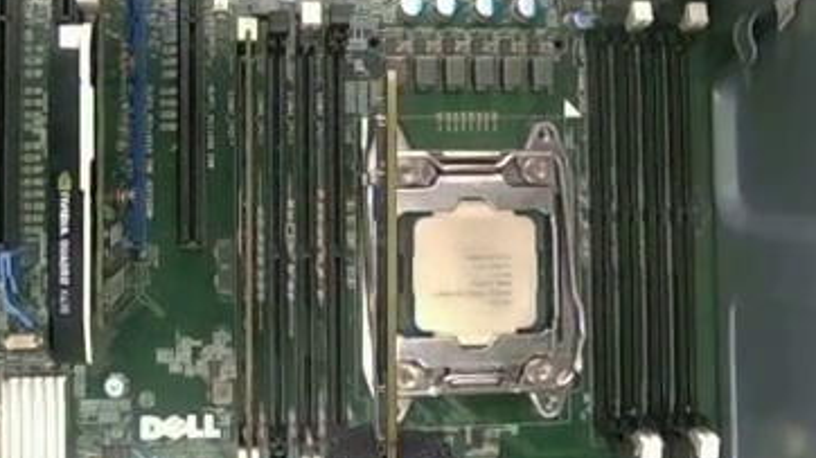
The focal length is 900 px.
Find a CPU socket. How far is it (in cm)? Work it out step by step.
Pixel: (490, 305)
Edge pixels: (465, 152), (475, 394)
Size in pixels = sqrt((475 - 465)^2 + (394 - 152)^2) = 242 px
Actual size: about 8.3 cm
Depth = focal length * actual size / size in pixels = 900 * 8.3 / 242 = 30.9 cm
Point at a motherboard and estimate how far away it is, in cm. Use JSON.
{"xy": [199, 170], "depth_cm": 30.2}
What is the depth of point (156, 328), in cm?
30.0
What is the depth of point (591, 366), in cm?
31.5
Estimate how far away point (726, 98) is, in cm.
32.2
